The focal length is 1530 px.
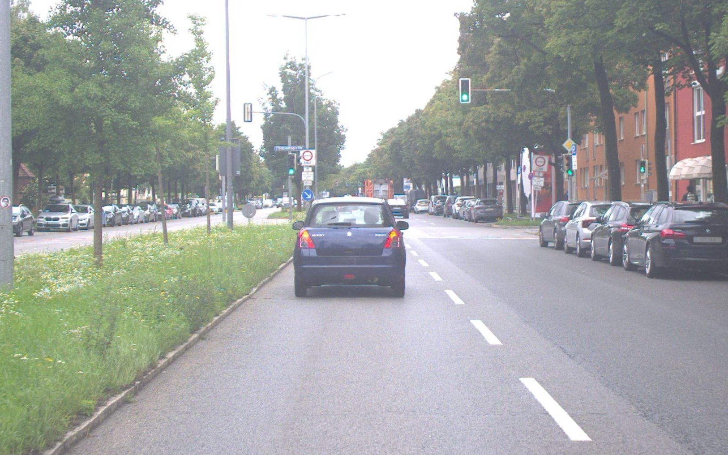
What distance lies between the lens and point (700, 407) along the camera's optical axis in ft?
37.1

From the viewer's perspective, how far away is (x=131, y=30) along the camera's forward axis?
23.2 meters

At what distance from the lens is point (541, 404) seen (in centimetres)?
1146

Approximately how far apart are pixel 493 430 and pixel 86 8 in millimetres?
15007

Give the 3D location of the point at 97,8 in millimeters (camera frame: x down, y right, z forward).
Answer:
(-3334, -4091, 23536)

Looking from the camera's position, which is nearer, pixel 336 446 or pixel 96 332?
pixel 336 446

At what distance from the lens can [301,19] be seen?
78.1 m

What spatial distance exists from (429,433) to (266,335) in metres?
7.04

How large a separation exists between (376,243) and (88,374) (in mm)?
11709

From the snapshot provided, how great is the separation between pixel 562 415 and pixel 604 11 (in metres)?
26.6

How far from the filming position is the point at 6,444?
25.7ft

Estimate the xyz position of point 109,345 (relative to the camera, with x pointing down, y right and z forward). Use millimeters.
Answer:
(877, -1895, 11445)

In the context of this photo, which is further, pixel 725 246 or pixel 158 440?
pixel 725 246

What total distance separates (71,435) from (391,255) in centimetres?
1326

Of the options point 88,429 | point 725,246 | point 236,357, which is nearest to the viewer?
point 88,429

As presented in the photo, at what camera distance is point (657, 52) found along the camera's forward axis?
3706 cm

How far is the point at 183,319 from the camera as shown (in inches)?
577

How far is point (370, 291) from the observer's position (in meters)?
21.9

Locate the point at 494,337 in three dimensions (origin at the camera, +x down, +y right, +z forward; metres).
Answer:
(1.20, 1.43, 16.70)

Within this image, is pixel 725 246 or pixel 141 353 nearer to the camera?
pixel 141 353

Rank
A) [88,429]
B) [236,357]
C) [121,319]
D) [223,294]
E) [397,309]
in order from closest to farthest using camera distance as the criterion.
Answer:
[88,429] < [121,319] < [236,357] < [223,294] < [397,309]

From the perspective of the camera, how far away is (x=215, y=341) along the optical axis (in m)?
15.8

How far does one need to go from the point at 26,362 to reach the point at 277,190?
68.2 m
